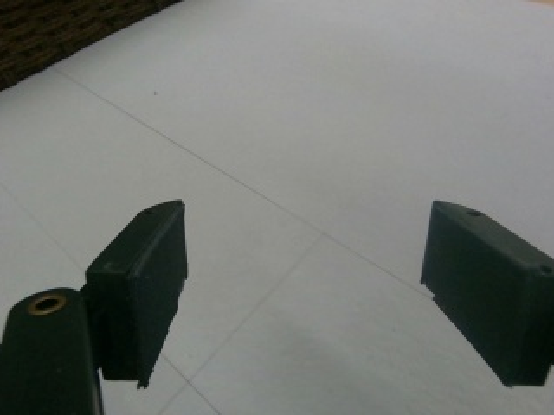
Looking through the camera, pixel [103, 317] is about 6.9 centimetres away.
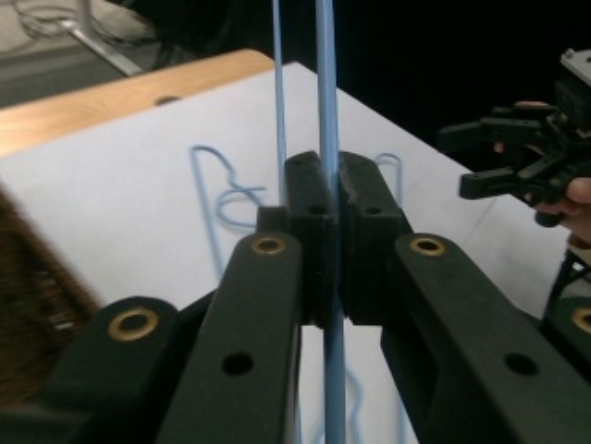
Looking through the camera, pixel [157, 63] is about 178.6 centimetres away.
